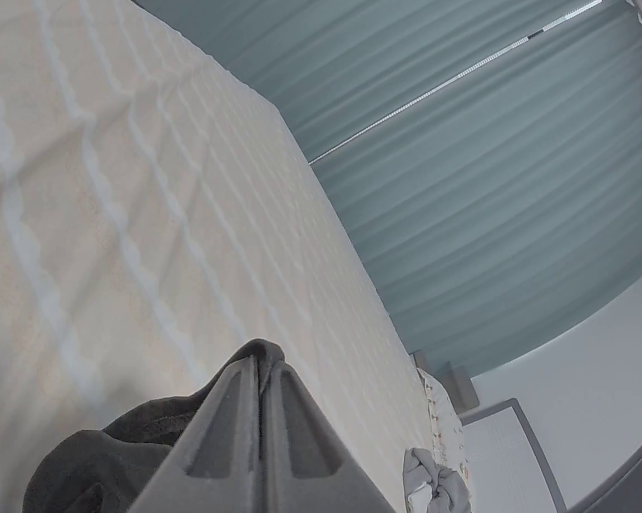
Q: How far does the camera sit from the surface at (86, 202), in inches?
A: about 6.1in
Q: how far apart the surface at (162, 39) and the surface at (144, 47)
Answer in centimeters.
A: about 10.7cm
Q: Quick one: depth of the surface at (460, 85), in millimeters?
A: about 1275mm
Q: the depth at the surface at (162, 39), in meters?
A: about 0.374m
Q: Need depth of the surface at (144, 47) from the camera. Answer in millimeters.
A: about 304mm
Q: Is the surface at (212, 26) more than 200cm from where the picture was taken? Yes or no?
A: no
